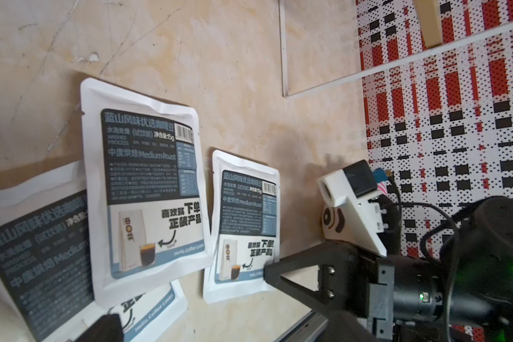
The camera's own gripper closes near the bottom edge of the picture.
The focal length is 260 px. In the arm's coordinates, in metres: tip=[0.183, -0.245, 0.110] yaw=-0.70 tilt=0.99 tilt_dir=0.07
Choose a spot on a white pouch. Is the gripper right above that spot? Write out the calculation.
White pouch: pixel (142, 151)
Spot straight below the gripper: (121, 289)
Offset right in the picture ≈ 0.010 m
Offset up in the picture ≈ 0.079 m
Picture right, in the arm's axes = (cos(yaw), sin(yaw)) = (cos(-0.70), sin(-0.70)) = (0.765, -0.644)
Picture up, in the arm's axes = (-sin(yaw), cos(yaw)) = (0.644, 0.765)
Move = offset right × picture right + offset up × picture up = 0.010 × (0.765, -0.644) + 0.079 × (0.644, 0.765) = (0.059, 0.054) m
Target = tip + move = (0.183, -0.245) + (0.059, 0.054) = (0.242, -0.191) m
Distance to move = √(0.059² + 0.054²) = 0.080 m
Lined up (within 0.02 m)? 0.080 ≥ 0.02, so no
